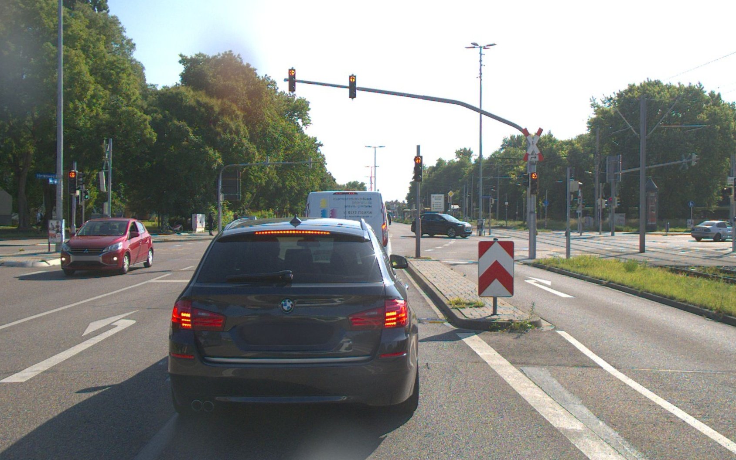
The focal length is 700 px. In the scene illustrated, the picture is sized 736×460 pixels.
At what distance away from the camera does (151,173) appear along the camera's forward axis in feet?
186

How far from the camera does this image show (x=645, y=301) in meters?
13.2

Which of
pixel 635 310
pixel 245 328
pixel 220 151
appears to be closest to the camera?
pixel 245 328

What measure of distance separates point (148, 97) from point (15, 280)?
43.4 meters

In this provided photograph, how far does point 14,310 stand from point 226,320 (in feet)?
29.2

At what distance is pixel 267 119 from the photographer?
6792 cm

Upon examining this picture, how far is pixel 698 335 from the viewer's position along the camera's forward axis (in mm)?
9447

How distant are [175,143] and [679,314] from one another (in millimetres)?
48818

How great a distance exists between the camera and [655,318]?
11004 mm

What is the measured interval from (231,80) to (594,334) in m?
56.8

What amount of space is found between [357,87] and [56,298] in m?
15.6

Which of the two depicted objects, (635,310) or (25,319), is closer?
(25,319)

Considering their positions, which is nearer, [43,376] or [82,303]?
[43,376]

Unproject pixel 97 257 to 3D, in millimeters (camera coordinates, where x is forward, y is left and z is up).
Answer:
(18989, 7327, -704)

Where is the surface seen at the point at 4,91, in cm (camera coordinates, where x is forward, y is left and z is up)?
(5463, 2845, 1035)

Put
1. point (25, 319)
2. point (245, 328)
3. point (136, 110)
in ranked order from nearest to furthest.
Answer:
point (245, 328) < point (25, 319) < point (136, 110)

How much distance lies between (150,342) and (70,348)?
2.96 feet

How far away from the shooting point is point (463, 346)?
8231 millimetres

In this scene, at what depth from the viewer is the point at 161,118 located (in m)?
55.0

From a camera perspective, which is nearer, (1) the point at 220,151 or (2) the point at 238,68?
(1) the point at 220,151

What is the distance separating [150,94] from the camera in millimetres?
58624

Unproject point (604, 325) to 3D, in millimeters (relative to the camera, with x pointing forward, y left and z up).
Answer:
(9968, -3333, -1278)

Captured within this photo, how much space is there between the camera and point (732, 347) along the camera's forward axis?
8735 mm
